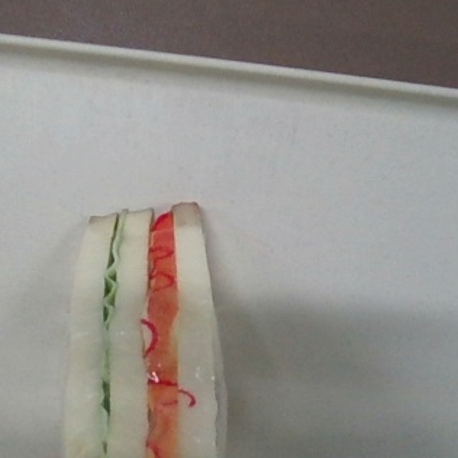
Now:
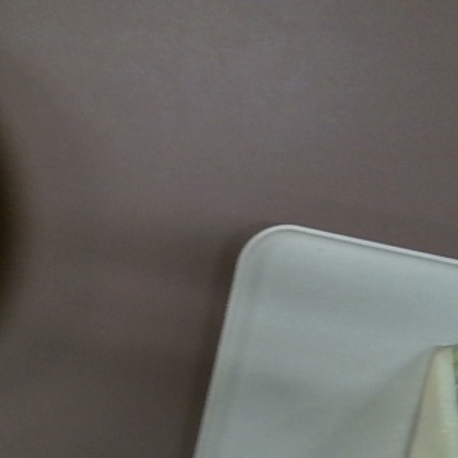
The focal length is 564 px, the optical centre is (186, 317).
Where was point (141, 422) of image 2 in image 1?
out of view
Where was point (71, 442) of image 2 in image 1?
out of view
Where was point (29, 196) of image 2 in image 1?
out of view
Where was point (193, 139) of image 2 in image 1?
out of view
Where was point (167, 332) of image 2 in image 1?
out of view
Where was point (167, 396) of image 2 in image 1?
out of view
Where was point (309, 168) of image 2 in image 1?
out of view
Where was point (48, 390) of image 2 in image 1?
out of view
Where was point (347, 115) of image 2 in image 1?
out of view
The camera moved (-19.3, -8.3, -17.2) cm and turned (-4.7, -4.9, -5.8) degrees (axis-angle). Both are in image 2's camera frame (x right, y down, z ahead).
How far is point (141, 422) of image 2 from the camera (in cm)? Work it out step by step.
In image 1: out of view, so can't triangulate
Depth by eye ~ 44.8 cm
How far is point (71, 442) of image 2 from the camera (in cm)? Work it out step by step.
In image 1: out of view, so can't triangulate
Depth by eye ~ 46.1 cm
